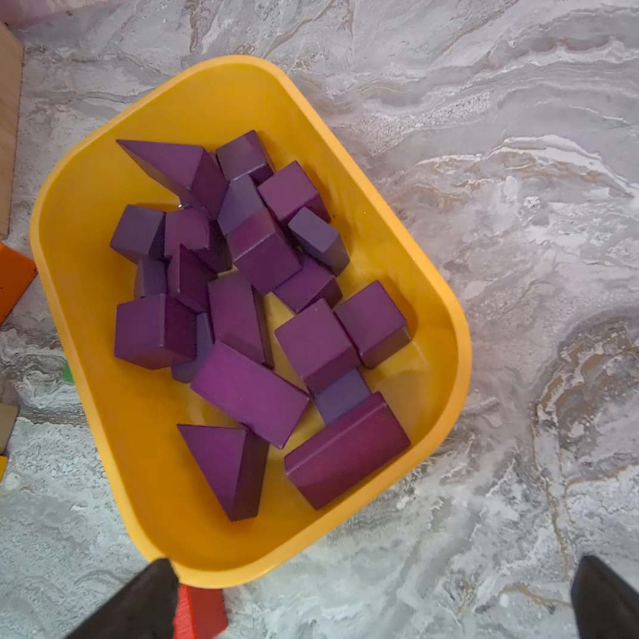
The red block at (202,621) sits 19 centimetres from the camera.
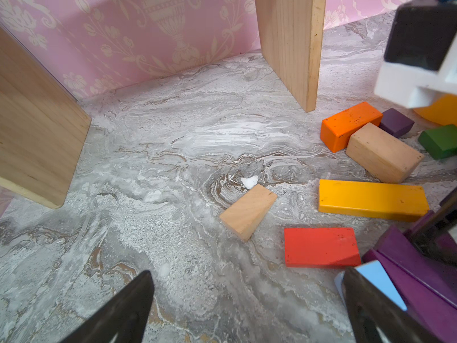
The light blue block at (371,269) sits 14 centimetres from the camera.
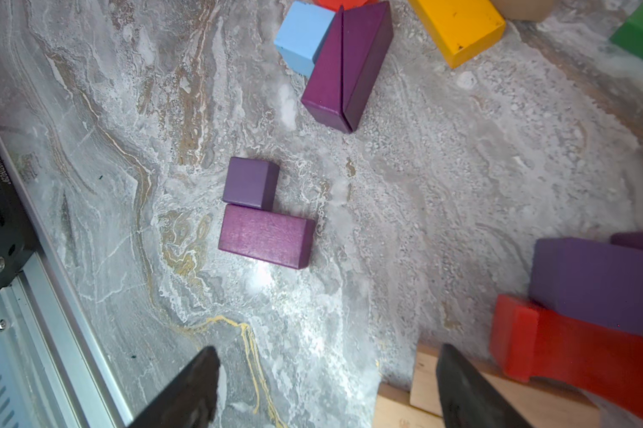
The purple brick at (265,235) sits 18 centimetres from the camera.
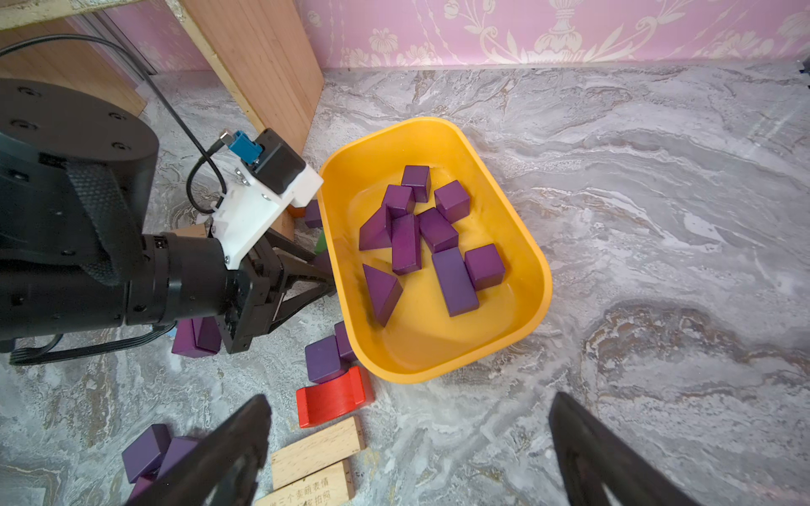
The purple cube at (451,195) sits 31 centimetres from the camera.
